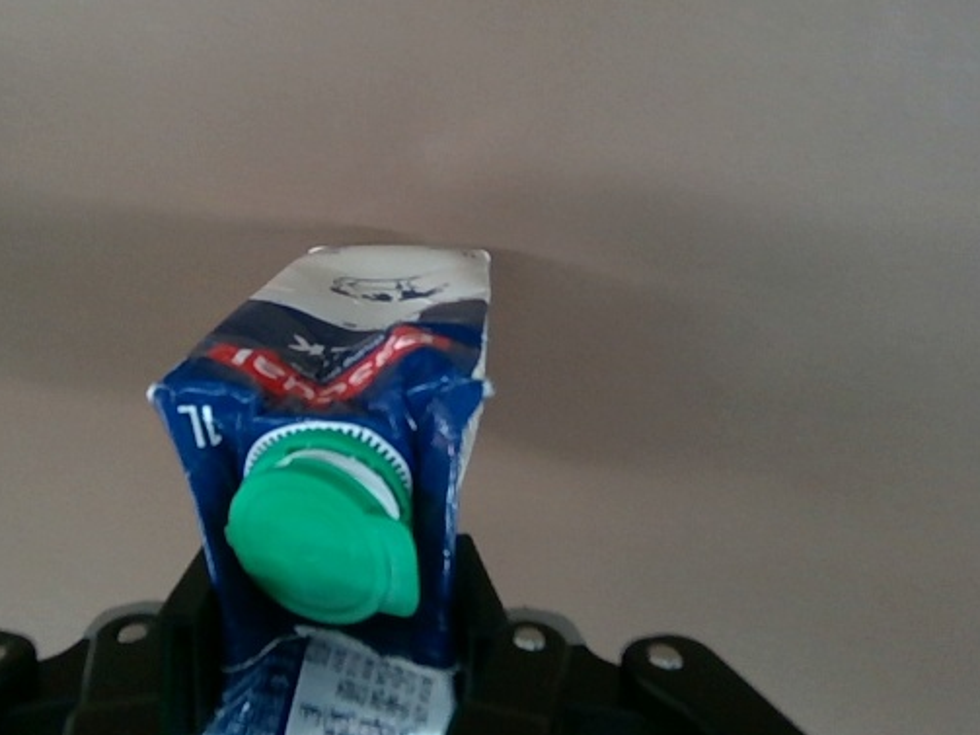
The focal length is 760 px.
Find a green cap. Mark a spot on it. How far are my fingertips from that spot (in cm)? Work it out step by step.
Where the fingertips would meet: at (348, 574), depth ≈ 16.4 cm
Green cap: at (318, 531), depth ≈ 12.0 cm
Ahead = object depth - fingertip depth = 12.0 - 16.4 = -4.4 cm
Right of the fingertips ≈ -0.2 cm
Down from the fingertips ≈ -2.3 cm
Total distance = √(ahead² + right² + down²) = √((-4.4)² + (-0.2)² + (-2.3)²) = 5.0 cm
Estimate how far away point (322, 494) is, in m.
0.119
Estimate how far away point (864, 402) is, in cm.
37.8
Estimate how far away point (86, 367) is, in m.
0.375
